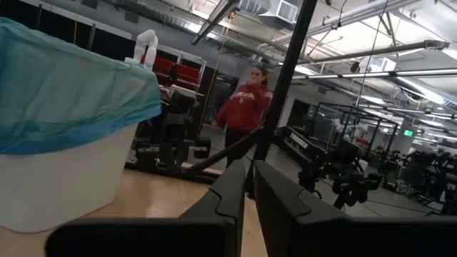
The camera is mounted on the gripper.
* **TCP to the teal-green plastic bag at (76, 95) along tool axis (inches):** 10
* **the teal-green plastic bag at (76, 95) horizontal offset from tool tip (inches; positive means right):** -9
